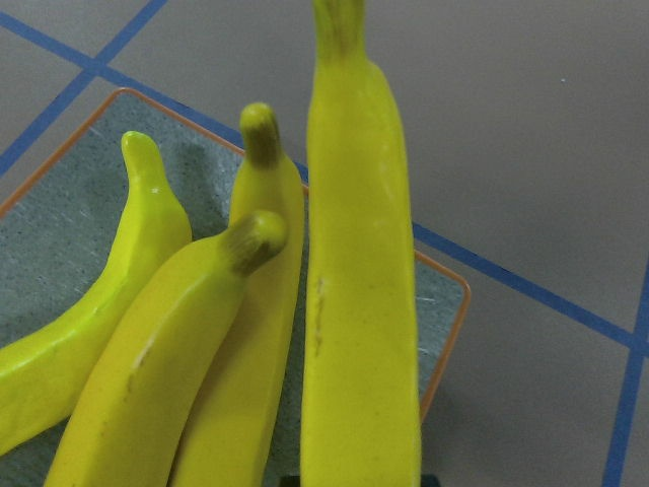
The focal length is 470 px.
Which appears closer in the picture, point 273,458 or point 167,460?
point 167,460

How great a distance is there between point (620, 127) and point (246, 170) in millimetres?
320

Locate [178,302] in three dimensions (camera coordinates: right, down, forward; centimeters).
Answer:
(-4.7, 1.9, 15.3)

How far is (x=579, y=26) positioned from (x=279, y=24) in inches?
10.12

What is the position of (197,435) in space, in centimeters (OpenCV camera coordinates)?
(-4.3, 6.5, 16.0)

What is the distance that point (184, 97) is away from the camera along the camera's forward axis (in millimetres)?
320

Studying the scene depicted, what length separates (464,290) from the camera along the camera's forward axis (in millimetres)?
226

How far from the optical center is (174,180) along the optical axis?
9.52 inches

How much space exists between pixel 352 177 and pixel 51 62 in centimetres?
27.9

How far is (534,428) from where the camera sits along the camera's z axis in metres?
0.271

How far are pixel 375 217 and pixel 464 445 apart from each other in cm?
18.3

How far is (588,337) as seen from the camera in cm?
29.6

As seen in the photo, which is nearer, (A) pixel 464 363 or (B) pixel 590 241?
(A) pixel 464 363

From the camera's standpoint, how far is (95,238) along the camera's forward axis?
0.751 ft

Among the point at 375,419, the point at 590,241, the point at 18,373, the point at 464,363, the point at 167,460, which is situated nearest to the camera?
the point at 375,419

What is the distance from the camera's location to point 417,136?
33.4 cm

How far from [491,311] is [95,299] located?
22.2cm

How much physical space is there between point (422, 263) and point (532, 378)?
0.379 ft

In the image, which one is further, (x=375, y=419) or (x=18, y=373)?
(x=18, y=373)

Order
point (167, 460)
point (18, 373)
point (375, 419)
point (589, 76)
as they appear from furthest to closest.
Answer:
point (589, 76)
point (18, 373)
point (167, 460)
point (375, 419)

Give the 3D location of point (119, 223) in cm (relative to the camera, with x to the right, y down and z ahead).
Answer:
(-9.6, -1.0, 21.9)

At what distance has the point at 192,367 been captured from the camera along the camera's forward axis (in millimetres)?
153

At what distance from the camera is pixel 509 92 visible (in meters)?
0.361
